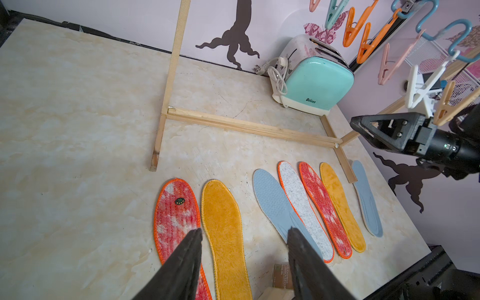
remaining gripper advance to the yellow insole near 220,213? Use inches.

about 7.2 inches

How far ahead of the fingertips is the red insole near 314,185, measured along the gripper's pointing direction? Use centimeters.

about 31.7 centimeters

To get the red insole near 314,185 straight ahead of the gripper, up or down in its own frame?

down

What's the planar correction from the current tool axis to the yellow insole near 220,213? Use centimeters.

4.3 centimeters to the left, 18.4 centimeters down

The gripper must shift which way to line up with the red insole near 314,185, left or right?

right

